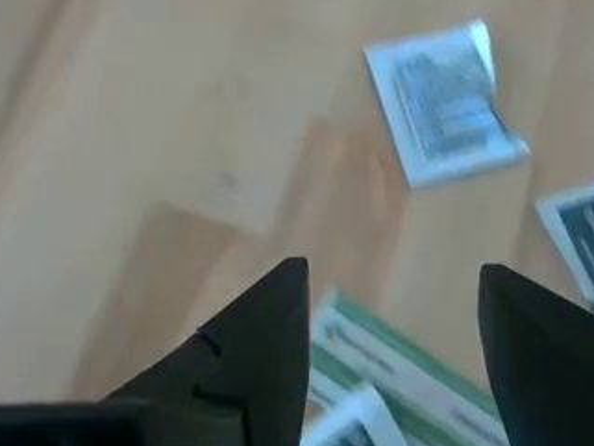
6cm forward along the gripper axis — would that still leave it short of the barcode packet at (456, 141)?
Yes

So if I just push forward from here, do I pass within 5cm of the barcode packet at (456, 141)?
Yes

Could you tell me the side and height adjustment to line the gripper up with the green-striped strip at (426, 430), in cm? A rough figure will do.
2cm right, then 9cm down

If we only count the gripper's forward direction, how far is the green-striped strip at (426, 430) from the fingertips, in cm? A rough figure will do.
6cm

